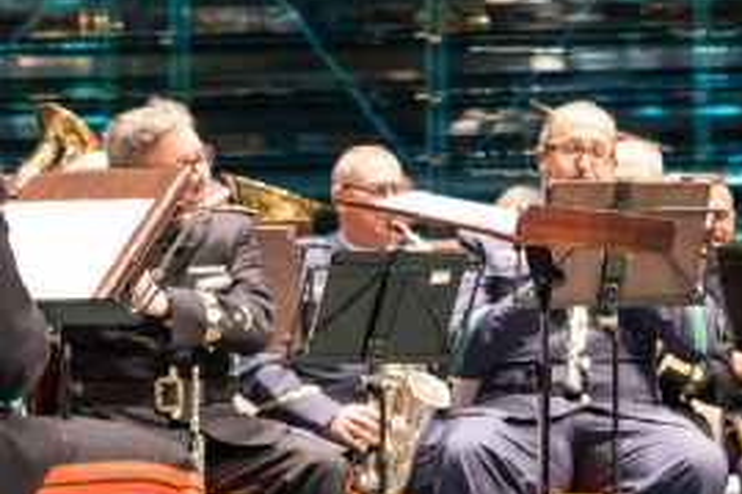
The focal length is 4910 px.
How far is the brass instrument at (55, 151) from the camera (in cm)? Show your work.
Endpoints: (10, 190), (98, 133)
Real size ≈ 33.6 cm
Apparent size = √((98 - 10)² + (190 - 133)²) = 105 px
Depth = focal length × real size / apparent size = 4910 × 33.6 / 105 = 1571.2 cm
